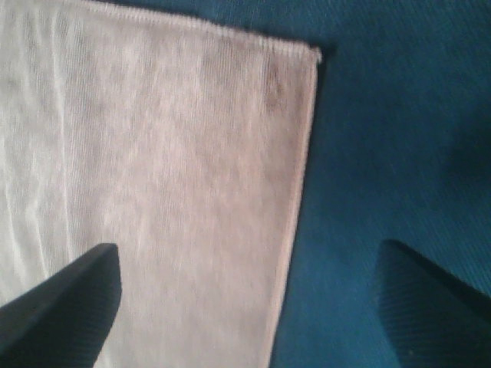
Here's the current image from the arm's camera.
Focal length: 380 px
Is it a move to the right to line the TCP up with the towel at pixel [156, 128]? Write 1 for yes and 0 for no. 0
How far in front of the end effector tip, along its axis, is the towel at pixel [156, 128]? 11.0 centimeters.
